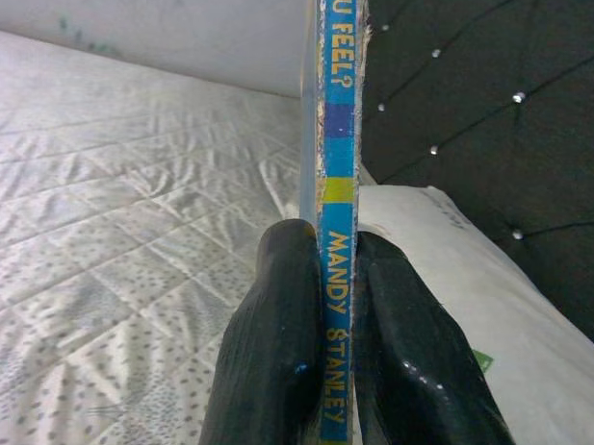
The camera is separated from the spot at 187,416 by 438 mm.
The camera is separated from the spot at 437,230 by 604 mm.
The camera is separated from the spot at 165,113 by 1024 mm.
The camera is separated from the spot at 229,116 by 1134 mm.
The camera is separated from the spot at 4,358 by 429 mm.
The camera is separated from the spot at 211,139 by 992 mm.
